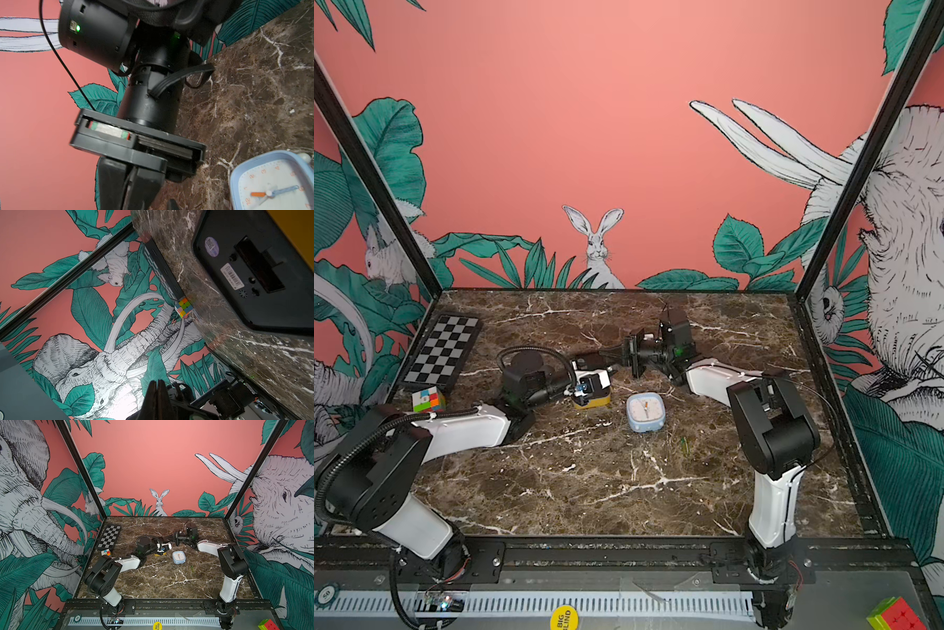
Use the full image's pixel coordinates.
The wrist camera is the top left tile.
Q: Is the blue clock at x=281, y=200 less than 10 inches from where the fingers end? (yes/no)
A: yes
